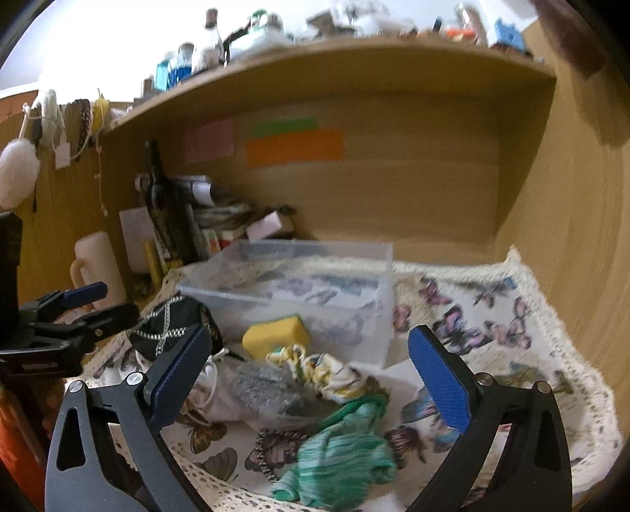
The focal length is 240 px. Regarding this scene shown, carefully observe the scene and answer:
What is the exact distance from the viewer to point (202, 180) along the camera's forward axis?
0.389m

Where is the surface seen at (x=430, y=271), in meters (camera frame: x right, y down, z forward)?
(0.208, 0.018, 0.378)

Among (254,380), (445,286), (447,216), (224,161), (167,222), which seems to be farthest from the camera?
(224,161)

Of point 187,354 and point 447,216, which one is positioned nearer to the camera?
point 187,354

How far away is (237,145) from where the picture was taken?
0.473 m

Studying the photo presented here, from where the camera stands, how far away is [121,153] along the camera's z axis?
1.242 feet

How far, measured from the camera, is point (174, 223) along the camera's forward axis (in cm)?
38.3

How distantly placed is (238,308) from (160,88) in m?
0.394

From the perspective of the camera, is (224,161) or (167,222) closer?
(167,222)

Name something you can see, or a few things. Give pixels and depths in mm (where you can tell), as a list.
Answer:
- clear plastic bin (299, 292)
- green cloth (343, 457): 103 mm

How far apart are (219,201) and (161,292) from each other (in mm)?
213

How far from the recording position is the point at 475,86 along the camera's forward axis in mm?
236

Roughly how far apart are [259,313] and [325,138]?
0.349 meters

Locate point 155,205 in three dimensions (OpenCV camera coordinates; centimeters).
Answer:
(-27.3, -9.9, 36.2)

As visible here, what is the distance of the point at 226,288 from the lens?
0.405 meters

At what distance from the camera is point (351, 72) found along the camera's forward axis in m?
0.255

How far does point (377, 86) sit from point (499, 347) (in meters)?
0.421

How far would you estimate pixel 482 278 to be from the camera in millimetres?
330
